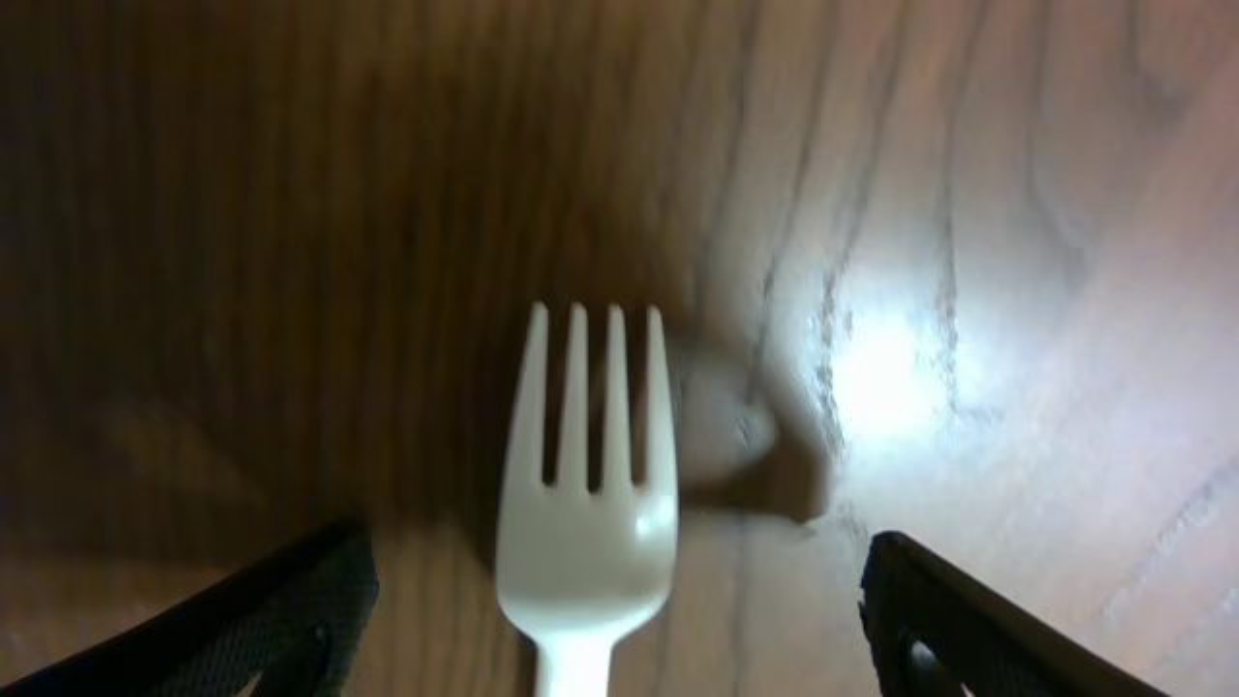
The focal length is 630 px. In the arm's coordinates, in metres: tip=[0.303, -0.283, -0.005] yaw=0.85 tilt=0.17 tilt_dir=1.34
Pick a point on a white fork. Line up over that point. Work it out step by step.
White fork: pixel (587, 543)
Where the gripper would land: (612, 576)
Offset right in the picture ≈ -0.004 m
Offset up in the picture ≈ 0.010 m
Picture right, in the arm's axes = (cos(yaw), sin(yaw)) = (cos(0.85), sin(0.85)) = (0.660, 0.751)
Picture up, in the arm's axes = (-sin(yaw), cos(yaw)) = (-0.751, 0.660)
Move = offset right × picture right + offset up × picture up = -0.004 × (0.660, 0.751) + 0.010 × (-0.751, 0.660) = (-0.010, 0.004) m
New position = tip + move = (0.303, -0.283) + (-0.010, 0.004) = (0.293, -0.279) m
Length of the move = √((-0.010)² + 0.004²) = 0.011 m
Lined up before moving (within 0.02 m)? 0.011 < 0.02, so yes
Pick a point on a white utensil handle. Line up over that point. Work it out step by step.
White utensil handle: pixel (574, 661)
Where the gripper would land: (612, 576)
Offset right in the picture ≈ -0.006 m
Offset up in the picture ≈ -0.016 m
Picture right, in the arm's axes = (cos(yaw), sin(yaw)) = (cos(0.85), sin(0.85)) = (0.660, 0.751)
Picture up, in the arm's axes = (-sin(yaw), cos(yaw)) = (-0.751, 0.660)
Move = offset right × picture right + offset up × picture up = -0.006 × (0.660, 0.751) + (-0.016) × (-0.751, 0.660) = (0.008, -0.015) m
New position = tip + move = (0.303, -0.283) + (0.008, -0.015) = (0.311, -0.298) m
Length of the move = √(0.008² + (-0.015)²) = 0.017 m
Lined up before moving (within 0.02 m)? 0.017 < 0.02, so yes
